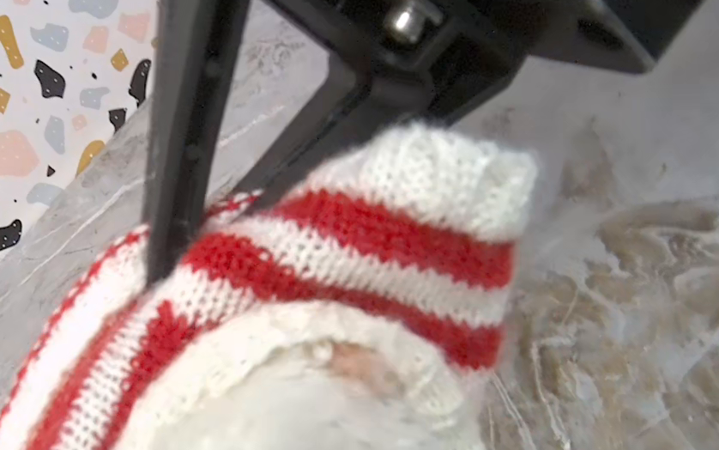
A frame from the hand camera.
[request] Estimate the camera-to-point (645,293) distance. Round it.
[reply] It's roughly 30cm from the lens.
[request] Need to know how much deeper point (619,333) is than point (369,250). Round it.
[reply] Roughly 19cm.
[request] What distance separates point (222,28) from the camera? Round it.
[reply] 10cm, roughly.
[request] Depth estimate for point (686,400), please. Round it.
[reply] Roughly 26cm.
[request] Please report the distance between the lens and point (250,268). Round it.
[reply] It's 10cm away.
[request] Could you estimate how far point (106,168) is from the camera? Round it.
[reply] It's roughly 61cm from the lens.
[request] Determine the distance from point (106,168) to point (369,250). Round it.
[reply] The distance is about 58cm.
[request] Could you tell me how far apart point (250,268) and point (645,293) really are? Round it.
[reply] Around 25cm.
